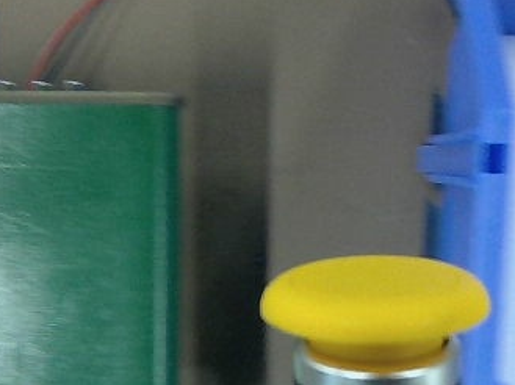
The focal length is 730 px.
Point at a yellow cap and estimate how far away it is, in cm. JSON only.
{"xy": [367, 312], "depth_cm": 12.9}
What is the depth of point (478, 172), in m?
0.250
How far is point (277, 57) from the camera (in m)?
0.373
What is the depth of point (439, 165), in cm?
32.1
